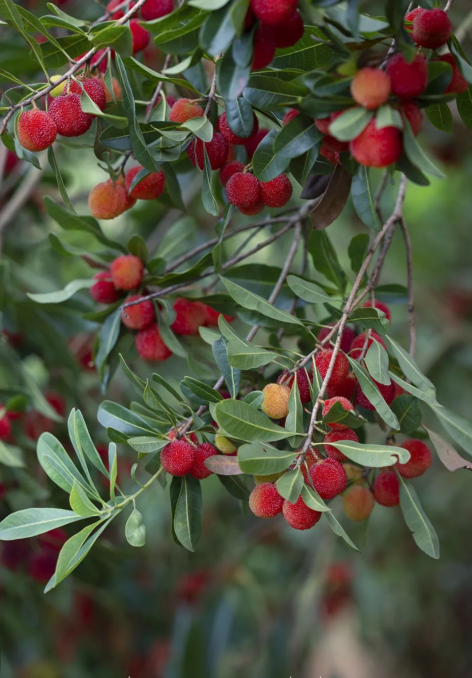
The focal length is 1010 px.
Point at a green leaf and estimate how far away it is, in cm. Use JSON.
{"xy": [417, 519], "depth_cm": 56.5}
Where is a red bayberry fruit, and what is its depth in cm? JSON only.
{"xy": [408, 76], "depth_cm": 46.8}
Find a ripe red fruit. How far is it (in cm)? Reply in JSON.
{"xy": [377, 145], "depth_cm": 46.5}
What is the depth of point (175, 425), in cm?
56.0
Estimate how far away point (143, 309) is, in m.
0.651
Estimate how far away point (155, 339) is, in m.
0.655
